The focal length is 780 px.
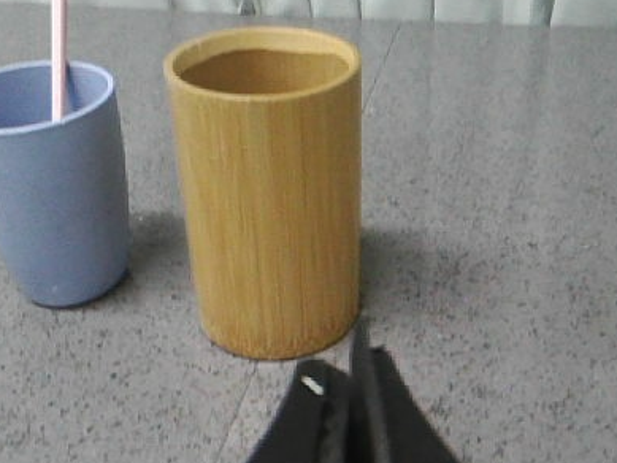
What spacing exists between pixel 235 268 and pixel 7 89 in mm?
157

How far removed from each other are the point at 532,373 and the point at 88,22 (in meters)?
0.59

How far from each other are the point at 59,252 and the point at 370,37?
423 mm

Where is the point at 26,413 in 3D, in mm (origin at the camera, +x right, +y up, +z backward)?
(-120, -77, -342)

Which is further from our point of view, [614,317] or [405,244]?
[405,244]

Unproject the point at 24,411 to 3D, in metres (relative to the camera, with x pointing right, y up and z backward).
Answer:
(-0.121, -0.077, -0.343)

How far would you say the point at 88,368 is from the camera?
0.36 meters

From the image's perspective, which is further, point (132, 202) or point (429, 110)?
point (429, 110)

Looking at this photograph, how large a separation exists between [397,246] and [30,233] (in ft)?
0.62

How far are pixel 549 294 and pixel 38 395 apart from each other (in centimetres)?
24.5

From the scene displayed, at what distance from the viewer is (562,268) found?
1.339 feet

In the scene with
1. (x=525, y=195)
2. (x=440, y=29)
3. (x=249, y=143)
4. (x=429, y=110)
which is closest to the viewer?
(x=249, y=143)

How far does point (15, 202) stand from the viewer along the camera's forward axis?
13.88 inches

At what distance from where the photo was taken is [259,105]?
0.29 m

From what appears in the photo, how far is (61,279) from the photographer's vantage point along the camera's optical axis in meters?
0.38

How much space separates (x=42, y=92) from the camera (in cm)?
39.6

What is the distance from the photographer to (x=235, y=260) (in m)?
0.33

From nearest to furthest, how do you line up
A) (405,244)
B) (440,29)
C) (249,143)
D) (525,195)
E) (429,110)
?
(249,143) → (405,244) → (525,195) → (429,110) → (440,29)

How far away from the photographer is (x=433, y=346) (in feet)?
1.19

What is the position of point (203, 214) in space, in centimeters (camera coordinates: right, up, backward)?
(-4.3, 0.7, -32.5)

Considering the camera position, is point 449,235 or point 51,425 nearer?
point 51,425

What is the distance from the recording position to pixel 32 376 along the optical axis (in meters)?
0.36

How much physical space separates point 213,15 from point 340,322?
1.634ft
